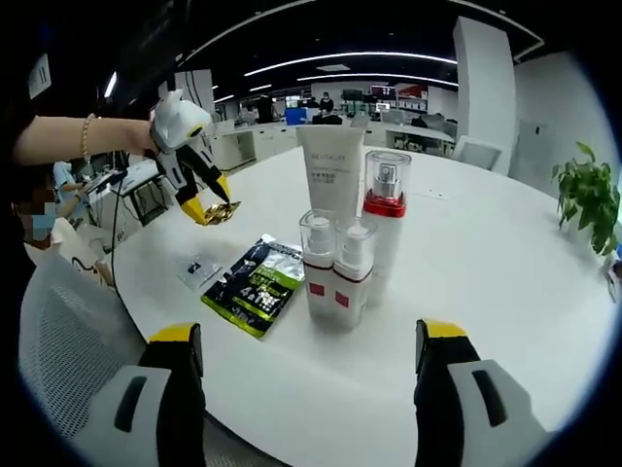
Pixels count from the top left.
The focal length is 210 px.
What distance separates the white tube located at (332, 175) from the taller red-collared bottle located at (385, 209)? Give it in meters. About 0.056 m.
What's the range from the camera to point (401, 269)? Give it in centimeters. About 27.4 cm.
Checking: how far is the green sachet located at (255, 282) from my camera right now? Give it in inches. About 10.7 in.
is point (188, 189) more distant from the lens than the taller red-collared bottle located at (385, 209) Yes.
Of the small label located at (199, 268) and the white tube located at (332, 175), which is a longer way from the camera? The small label.
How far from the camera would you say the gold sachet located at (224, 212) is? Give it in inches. About 11.9 in.
